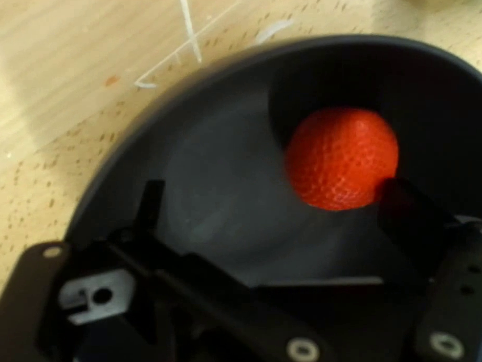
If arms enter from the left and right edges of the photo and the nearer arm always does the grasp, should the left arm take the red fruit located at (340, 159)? no
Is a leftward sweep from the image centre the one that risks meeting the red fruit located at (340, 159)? no
